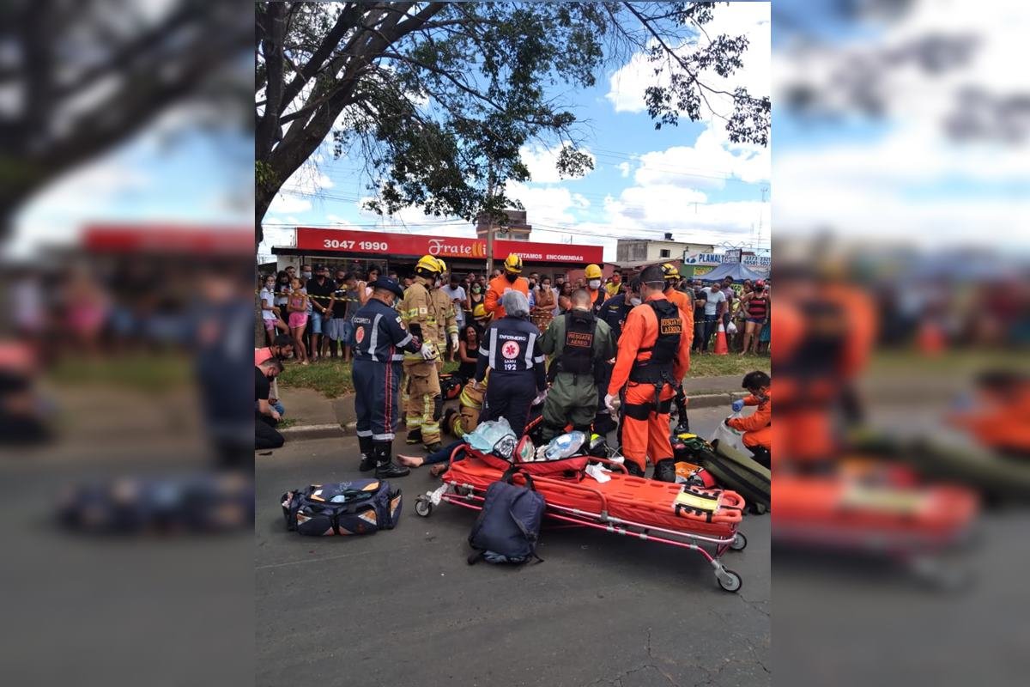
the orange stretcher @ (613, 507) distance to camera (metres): 3.42
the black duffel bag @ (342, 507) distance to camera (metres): 3.63
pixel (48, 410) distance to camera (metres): 1.26
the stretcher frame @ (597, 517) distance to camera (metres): 3.42
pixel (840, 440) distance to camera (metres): 1.32
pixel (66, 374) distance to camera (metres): 1.25
